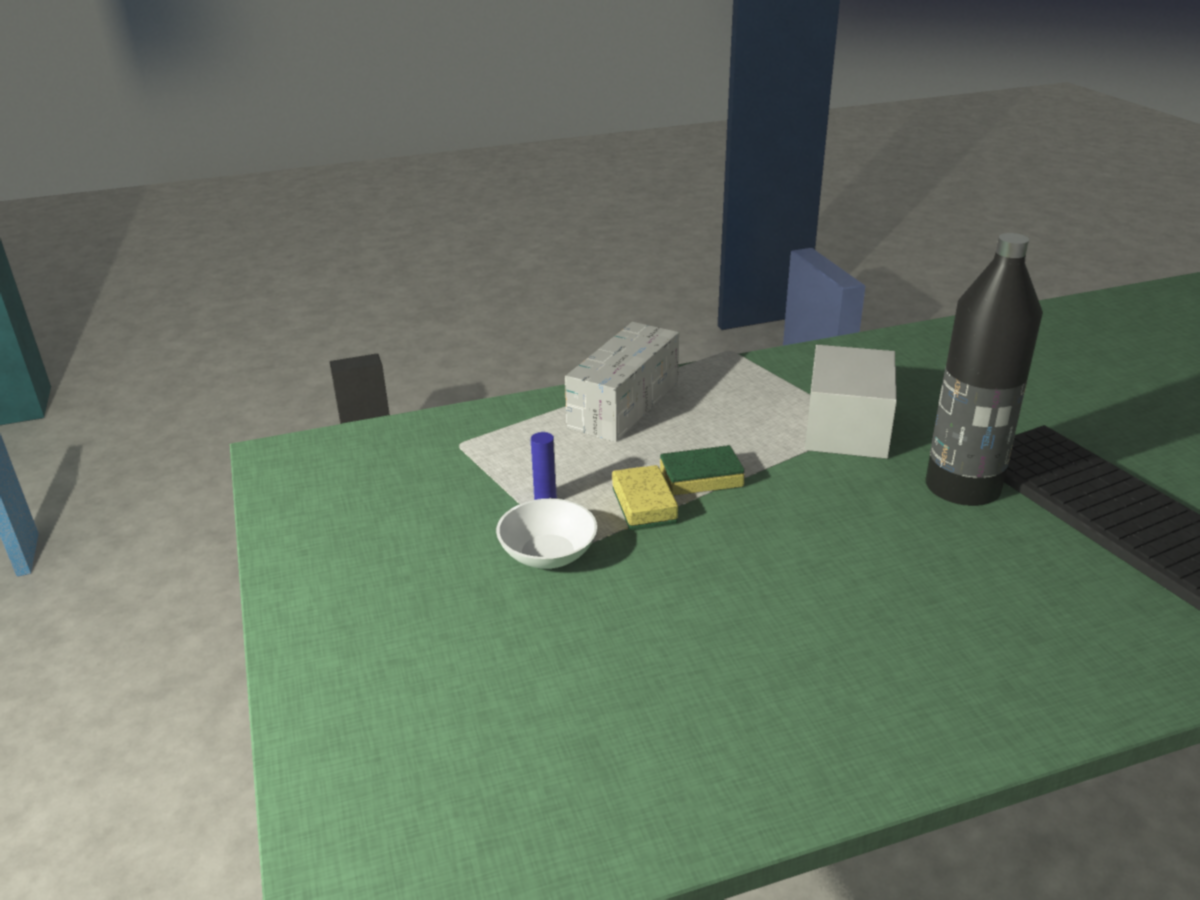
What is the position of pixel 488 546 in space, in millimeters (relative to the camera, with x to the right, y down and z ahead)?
(-125, 108, 1161)

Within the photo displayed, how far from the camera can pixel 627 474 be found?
1.229m

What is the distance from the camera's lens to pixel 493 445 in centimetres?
134.0

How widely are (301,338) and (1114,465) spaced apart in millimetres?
2949

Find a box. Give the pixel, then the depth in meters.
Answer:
(851,401), 1.266 meters

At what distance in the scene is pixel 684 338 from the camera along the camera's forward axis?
11.801 ft

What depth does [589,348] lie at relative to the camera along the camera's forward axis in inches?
139.55

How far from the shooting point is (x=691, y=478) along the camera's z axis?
122.7 centimetres

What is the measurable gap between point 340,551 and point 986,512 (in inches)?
29.10

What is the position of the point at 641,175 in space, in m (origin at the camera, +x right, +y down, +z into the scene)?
(0.206, -1.360, 5.139)

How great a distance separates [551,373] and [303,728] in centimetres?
251.1

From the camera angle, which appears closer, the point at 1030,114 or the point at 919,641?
the point at 919,641

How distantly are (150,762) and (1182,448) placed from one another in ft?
6.190

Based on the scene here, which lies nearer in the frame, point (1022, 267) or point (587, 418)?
point (1022, 267)

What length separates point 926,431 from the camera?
4.439ft

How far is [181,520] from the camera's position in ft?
8.975

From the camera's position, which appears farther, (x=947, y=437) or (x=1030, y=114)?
(x=1030, y=114)

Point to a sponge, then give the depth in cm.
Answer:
(702, 470), 123.7 cm

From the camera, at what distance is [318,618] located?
3.491 ft
